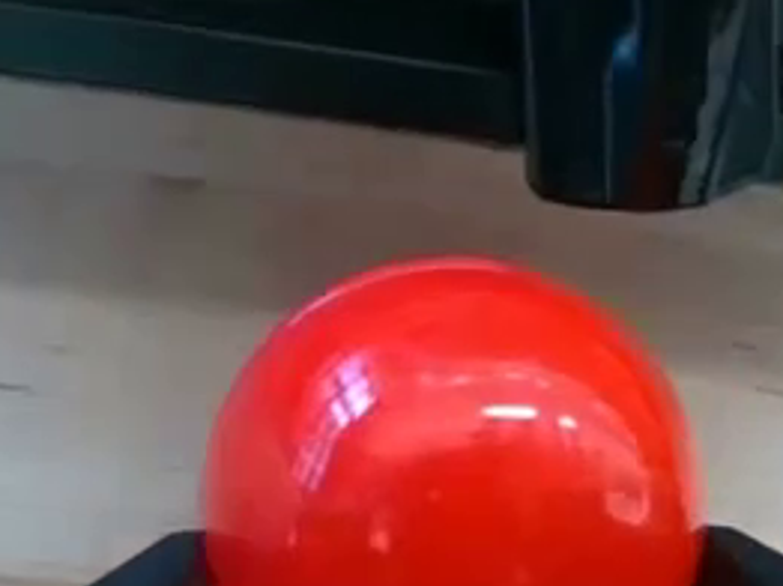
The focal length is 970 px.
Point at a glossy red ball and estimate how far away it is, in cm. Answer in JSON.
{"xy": [452, 506], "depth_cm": 9.1}
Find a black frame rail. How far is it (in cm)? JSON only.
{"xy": [141, 16], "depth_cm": 9.5}
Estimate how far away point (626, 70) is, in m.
0.087
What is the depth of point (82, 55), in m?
0.097
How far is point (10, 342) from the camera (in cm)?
12.8
